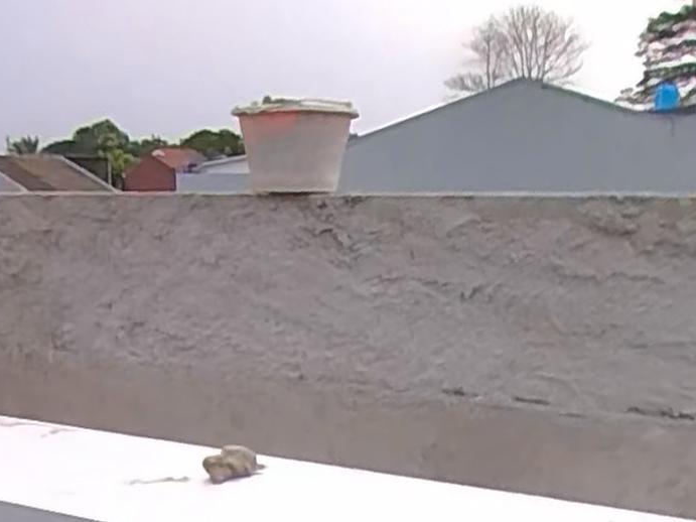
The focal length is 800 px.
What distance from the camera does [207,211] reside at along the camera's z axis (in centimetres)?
158.0

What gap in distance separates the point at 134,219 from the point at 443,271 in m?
0.672

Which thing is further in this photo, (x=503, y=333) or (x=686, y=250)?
(x=503, y=333)

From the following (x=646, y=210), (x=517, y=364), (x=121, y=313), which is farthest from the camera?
(x=121, y=313)

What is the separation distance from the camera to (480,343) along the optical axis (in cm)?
142.9

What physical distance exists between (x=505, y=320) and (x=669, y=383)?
0.911 feet

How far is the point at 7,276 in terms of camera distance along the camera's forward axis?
1.775m

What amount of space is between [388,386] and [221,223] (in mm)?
467

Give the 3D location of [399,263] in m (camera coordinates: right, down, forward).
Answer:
(0.093, 0.005, 1.446)

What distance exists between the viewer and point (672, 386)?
129.8 centimetres

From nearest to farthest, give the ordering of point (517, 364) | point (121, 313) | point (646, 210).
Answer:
point (646, 210)
point (517, 364)
point (121, 313)

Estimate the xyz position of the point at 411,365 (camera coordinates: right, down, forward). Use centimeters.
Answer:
(11.7, 19.3, 148.4)

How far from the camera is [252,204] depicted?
155.4 centimetres

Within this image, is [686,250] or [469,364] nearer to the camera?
[686,250]

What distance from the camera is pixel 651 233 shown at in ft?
4.205

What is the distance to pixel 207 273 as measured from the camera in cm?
163.9

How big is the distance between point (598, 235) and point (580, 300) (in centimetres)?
11.6

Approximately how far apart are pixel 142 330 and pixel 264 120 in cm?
56.6

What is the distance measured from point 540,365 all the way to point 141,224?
0.862 m

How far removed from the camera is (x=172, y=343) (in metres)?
1.662

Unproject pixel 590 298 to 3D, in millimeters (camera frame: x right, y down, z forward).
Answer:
(400, 62, 1333)

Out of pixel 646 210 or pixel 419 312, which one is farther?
pixel 419 312

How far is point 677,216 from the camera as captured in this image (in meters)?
1.252
